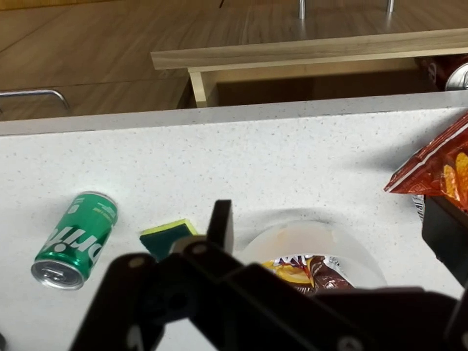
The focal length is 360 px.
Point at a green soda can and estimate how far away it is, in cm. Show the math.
Pixel: (68, 255)
Endpoints: (56, 227), (99, 256)
Size in pixels = √((99 - 56)² + (256 - 227)²) = 52 px
Real size ≈ 5.6 cm
Distance from the camera = focal length × real size / size in pixels = 360 × 5.6 / 52 = 38.8 cm
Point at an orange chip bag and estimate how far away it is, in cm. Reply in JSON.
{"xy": [450, 169], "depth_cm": 33.6}
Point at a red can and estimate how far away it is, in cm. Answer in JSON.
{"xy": [460, 72], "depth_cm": 38.7}
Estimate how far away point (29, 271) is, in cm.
54.6
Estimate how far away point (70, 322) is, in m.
0.640
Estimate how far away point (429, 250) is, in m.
0.495
